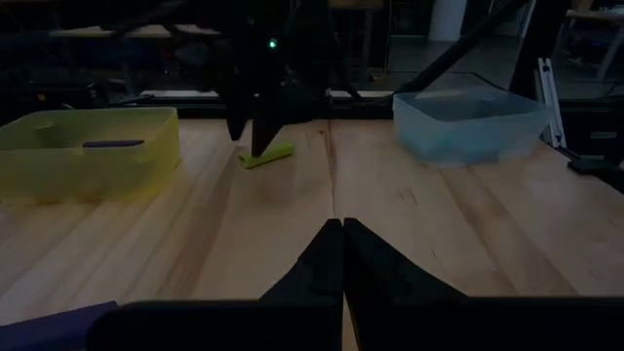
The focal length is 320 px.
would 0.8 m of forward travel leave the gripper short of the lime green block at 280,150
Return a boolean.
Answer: false
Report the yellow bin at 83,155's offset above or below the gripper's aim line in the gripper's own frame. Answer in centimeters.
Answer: down by 2.9 cm
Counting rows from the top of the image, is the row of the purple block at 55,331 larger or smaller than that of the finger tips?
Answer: larger
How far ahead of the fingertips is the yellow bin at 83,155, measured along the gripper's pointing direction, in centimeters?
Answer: 20.2 cm
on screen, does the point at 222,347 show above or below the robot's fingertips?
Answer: below
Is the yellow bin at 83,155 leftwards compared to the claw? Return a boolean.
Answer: true
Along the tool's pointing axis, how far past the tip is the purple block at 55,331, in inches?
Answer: 2.3 in
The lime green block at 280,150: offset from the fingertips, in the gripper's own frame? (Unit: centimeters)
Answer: left by 5.7 cm / down by 5.6 cm / forward by 32.1 cm
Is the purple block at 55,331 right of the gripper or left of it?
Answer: left
